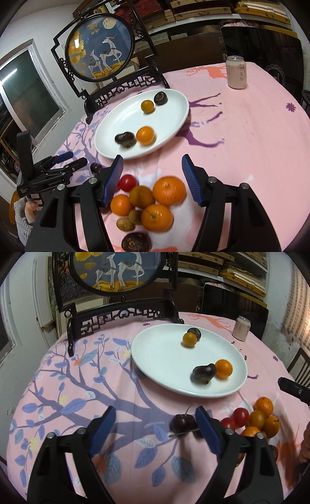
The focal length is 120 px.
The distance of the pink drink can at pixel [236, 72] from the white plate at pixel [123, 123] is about 35.4 centimetres.
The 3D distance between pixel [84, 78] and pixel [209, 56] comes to 97.6 centimetres.
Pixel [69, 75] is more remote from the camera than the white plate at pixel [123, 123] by 6.4 centimetres.
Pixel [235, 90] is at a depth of 26.7 centimetres.
